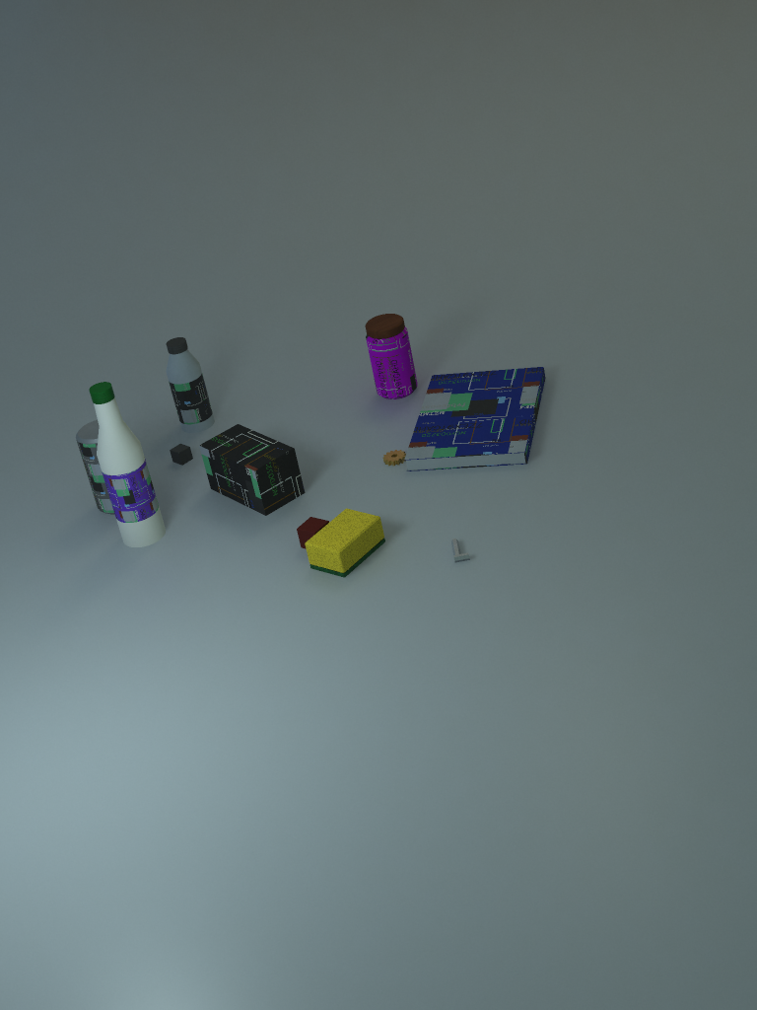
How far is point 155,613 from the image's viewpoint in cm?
213.0

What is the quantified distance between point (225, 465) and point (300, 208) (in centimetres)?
109.7

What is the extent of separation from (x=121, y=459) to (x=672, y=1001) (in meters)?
1.076

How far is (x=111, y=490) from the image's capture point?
223.7cm

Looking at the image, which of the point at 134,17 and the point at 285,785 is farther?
the point at 134,17

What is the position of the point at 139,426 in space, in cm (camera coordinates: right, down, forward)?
(-36.9, -12.1, 258.8)

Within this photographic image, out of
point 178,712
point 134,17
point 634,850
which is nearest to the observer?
point 634,850

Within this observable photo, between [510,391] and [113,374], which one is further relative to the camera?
[113,374]

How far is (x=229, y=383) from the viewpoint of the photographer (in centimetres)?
266.2

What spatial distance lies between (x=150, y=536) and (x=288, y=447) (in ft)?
0.729

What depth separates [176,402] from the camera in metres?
2.519

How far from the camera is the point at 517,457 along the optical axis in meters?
2.278

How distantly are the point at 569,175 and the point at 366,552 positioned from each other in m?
1.284

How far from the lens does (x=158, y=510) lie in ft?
7.465

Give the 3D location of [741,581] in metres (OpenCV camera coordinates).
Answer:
(0.424, 0.089, 1.960)

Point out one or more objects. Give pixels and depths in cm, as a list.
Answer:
- sponge (345, 542): 211.4 cm
- bottle (188, 388): 249.8 cm

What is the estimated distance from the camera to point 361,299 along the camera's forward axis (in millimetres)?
2848

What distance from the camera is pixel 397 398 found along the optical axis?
2.510 metres
